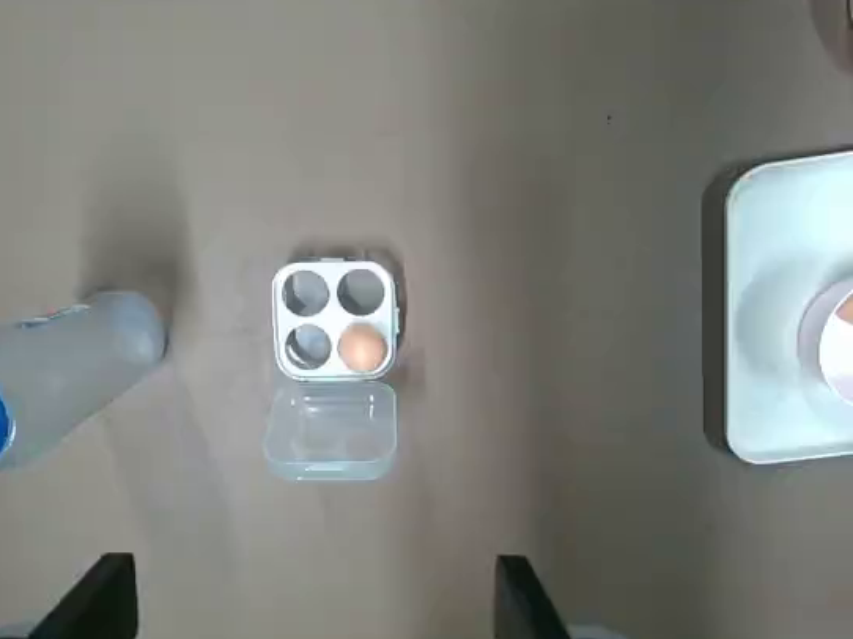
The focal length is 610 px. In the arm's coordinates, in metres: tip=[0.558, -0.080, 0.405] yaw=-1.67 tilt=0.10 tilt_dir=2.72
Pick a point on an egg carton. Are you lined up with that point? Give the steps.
Egg carton: at (332, 318)
Going straight down, the gripper lands at: (362, 331)
Error right in the picture ≈ -0.026 m
Error up in the picture ≈ 0.008 m
Picture right, in the arm's axes = (cos(yaw), sin(yaw)) = (cos(-1.67), sin(-1.67)) = (-0.099, -0.995)
Picture up, in the arm's axes = (-sin(yaw), cos(yaw)) = (0.995, -0.099)
Move = error right × picture right + error up × picture up = -0.026 × (-0.099, -0.995) + 0.008 × (0.995, -0.099) = (0.011, 0.025) m
Goal = tip + move = (0.558, -0.080) + (0.011, 0.025) = (0.569, -0.055) m
Length of the move = √(0.011² + 0.025²) = 0.027 m
Lined up (within 0.02 m)? 0.027 ≥ 0.02, so no
